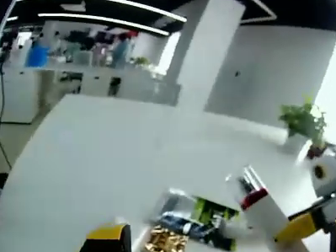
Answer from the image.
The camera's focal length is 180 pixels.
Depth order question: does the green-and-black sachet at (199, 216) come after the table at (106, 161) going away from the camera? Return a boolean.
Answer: False
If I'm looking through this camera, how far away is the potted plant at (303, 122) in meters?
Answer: 0.834 meters
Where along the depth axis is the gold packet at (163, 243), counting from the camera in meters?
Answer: 0.236 meters
